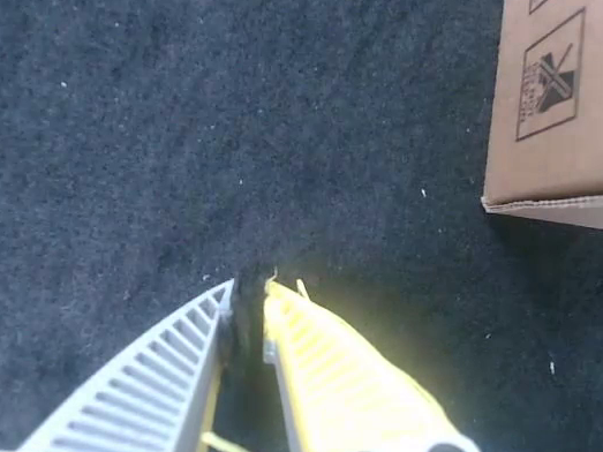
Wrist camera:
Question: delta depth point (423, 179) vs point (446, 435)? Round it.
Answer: About 7cm.

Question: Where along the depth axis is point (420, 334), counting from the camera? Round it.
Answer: About 14cm.

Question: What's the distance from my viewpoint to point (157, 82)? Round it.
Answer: About 14cm.

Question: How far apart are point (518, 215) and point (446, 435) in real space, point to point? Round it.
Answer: About 8cm.

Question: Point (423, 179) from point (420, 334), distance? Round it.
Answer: About 4cm.

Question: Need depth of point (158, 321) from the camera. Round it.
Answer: About 13cm.

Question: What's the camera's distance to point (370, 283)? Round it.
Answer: About 14cm.

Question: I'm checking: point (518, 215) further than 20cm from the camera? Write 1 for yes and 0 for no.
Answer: 0

